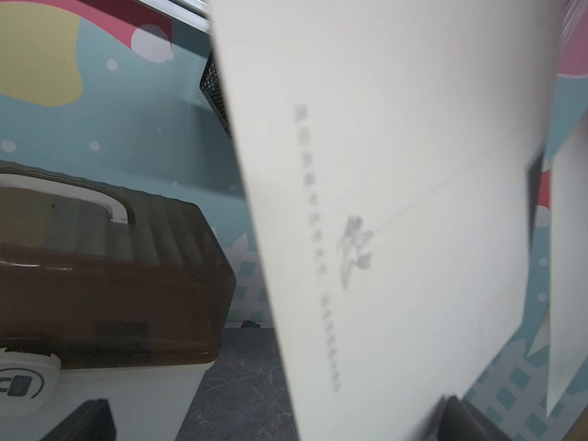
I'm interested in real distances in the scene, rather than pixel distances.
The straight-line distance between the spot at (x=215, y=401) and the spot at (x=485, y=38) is 49.1 cm.
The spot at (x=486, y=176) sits 9.2 cm from the camera.
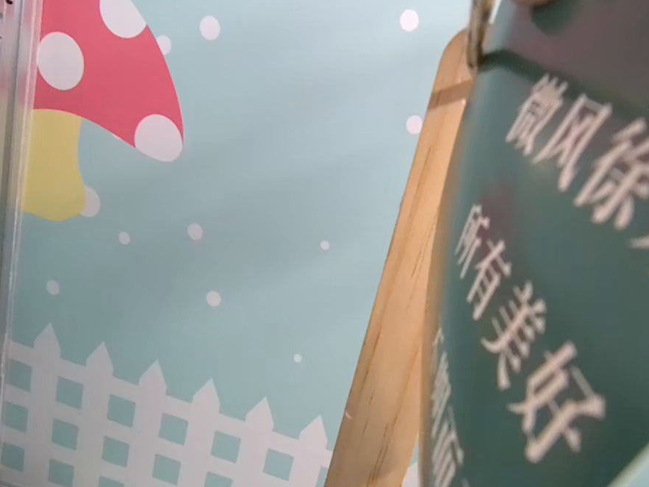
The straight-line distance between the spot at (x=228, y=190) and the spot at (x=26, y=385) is 31.8 cm.
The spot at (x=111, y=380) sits 57.2 cm from the camera.
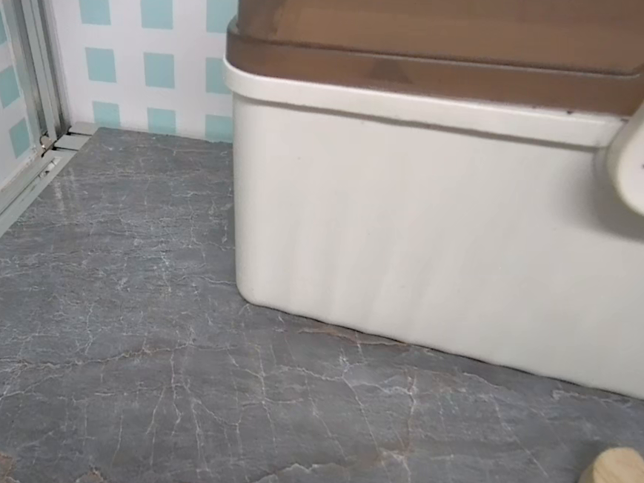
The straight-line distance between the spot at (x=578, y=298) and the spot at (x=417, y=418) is 8.0 cm.
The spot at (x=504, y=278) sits 23.5 cm from the camera.
